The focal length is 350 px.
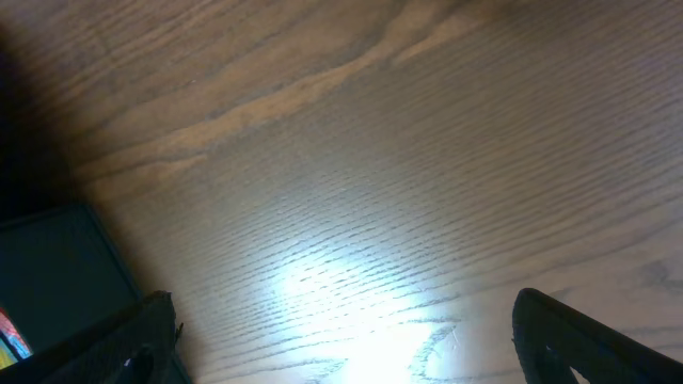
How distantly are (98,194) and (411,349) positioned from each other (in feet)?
0.854

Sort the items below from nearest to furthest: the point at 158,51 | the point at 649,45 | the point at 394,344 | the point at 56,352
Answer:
the point at 56,352
the point at 649,45
the point at 158,51
the point at 394,344

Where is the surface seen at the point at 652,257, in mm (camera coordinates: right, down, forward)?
(199, 43, 217)

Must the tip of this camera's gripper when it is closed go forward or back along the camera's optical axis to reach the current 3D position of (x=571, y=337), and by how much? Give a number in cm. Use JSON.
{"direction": "back", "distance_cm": 2.3}

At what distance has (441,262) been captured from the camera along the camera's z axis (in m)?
0.236

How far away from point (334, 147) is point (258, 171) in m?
0.055

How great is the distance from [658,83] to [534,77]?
67mm

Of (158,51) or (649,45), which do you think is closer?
(649,45)

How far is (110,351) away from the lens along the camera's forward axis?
7.0 cm

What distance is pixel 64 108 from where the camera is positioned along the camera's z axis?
0.245 metres

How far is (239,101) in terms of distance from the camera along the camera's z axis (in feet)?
0.748

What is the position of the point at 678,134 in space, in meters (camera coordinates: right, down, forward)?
(0.197, -0.032, 0.199)

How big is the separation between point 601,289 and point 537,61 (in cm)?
15.4

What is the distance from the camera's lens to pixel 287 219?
243mm

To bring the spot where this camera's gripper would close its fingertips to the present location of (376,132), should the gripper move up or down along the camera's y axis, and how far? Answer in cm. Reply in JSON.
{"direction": "up", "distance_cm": 7.2}

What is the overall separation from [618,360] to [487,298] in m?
0.191

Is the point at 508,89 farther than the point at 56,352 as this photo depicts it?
Yes

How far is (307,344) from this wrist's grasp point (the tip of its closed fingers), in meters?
0.191

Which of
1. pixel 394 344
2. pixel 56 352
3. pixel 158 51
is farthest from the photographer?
pixel 394 344

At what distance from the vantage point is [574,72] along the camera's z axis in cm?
19.9

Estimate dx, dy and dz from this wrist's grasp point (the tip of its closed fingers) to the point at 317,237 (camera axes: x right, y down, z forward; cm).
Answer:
(-1.4, -0.2, 14.9)

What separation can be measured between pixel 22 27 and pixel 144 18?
90 mm

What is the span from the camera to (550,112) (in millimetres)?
206

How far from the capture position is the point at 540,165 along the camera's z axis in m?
0.213

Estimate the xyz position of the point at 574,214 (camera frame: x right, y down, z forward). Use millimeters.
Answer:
(150, 15, 217)

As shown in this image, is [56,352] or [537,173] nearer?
[56,352]

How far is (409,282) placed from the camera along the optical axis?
0.796ft
